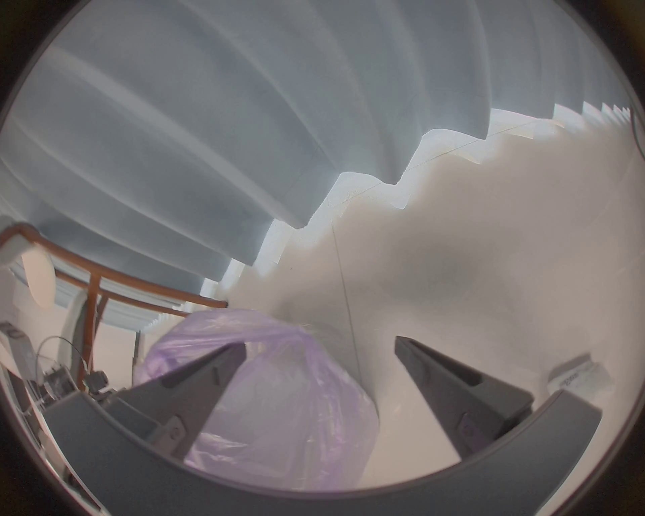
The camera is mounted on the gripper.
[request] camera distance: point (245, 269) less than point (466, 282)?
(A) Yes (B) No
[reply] (B) No
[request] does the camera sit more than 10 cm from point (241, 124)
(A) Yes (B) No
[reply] (A) Yes
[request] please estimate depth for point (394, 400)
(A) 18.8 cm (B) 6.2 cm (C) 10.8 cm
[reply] (A) 18.8 cm
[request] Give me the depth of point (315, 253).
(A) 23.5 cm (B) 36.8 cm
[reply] (B) 36.8 cm
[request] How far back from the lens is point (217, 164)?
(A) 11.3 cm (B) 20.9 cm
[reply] (B) 20.9 cm
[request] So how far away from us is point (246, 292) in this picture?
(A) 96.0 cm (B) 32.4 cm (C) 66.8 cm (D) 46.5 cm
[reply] (D) 46.5 cm
